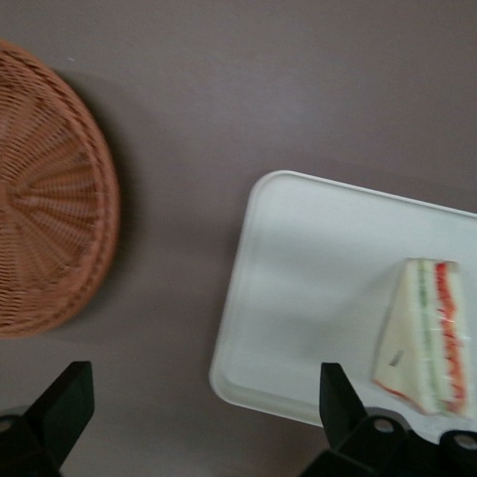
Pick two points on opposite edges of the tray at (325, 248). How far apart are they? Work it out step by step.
Physical size ≈ 22.8 cm
Edge pixels: (383, 408), (430, 204)
Size in the image = √((430 − 383)² + (408 − 204)²) = 209 px
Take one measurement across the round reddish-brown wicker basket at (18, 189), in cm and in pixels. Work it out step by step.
Physical size ≈ 27.5 cm
Edge pixels: (18, 48), (18, 336)
Size in the image = 336 − 48 = 288 px
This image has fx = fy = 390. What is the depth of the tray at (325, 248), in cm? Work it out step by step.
Depth = focal length × physical size / size in the image = 390 × 22.8 / 209 = 42.5 cm
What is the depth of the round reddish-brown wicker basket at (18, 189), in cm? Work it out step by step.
Depth = focal length × physical size / size in the image = 390 × 27.5 / 288 = 37.2 cm
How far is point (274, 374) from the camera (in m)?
0.431
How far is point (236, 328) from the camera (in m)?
0.424
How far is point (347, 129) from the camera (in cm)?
37.0
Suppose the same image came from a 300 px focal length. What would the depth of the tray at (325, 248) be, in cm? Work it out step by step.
Depth = focal length × physical size / size in the image = 300 × 22.8 / 209 = 32.7 cm
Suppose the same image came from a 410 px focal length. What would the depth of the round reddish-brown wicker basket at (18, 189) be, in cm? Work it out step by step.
Depth = focal length × physical size / size in the image = 410 × 27.5 / 288 = 39.1 cm
